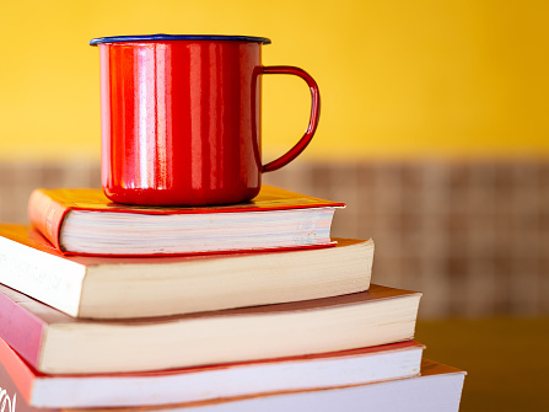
### I'd like the distance from the camera to the red enamel mug at (x=186, y=118). Answer in millimetres. A rough figure will do. Just the number.
669

### Along the viewing direction, how far away is the hardcover book at (x=181, y=223)? Answer in millimetres. A rough figure will do. Just the number.
652

### I'd like the distance from the camera to the blue rim of mug at (x=178, y=37). Answer in millimetres. A rough figure will do. Just the number.
663

### Camera-to-mug handle range? Answer in millimetres. A rough figure will do. Just the number.
713

### Say the depth of the spot at pixel (x=130, y=268). Answer in millimetres. A rough figure will do. Just the number.
624

### What's the camera's distance to the spot at pixel (x=203, y=261)? Answer in millimetres. A rough figure will do. Just the number.
640

### how far away is the red enamel mug at (x=186, y=118) from the hardcover book at (x=181, y=223)
Answer in millimetres. A rough figure will do. Just the number.
52

